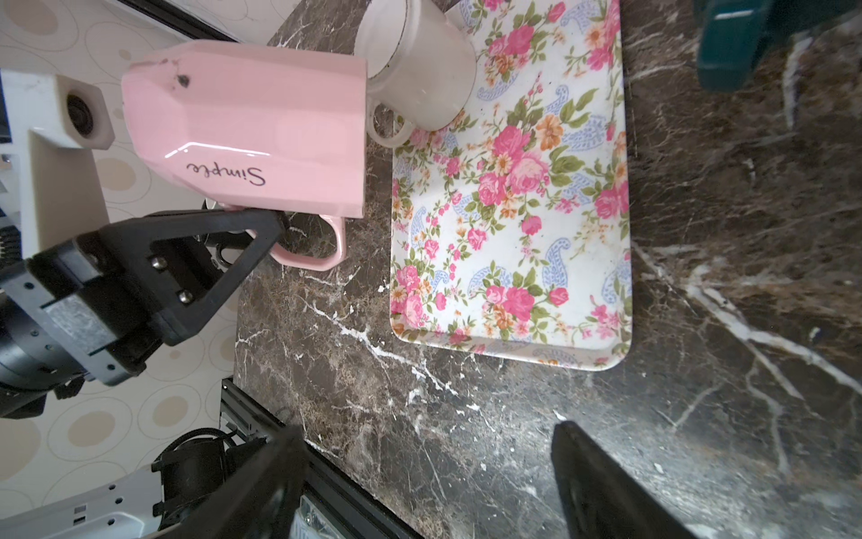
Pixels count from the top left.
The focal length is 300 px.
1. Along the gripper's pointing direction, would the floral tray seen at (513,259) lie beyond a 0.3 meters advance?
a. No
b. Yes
a.
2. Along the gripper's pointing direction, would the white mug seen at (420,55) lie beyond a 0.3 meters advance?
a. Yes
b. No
b.
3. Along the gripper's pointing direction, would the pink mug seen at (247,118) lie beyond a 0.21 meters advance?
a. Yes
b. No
b.
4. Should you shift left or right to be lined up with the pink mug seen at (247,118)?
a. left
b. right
a.
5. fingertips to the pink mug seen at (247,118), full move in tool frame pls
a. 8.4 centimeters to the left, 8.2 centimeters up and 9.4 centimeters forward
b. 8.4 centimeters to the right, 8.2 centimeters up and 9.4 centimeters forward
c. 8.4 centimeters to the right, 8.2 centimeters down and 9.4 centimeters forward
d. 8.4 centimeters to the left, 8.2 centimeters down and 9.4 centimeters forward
a.
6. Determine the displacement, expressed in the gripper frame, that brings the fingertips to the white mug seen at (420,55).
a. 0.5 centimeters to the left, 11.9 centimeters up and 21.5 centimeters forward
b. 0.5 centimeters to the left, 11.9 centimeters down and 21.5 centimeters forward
a.
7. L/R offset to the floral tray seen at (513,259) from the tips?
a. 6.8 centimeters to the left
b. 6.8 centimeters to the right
b.
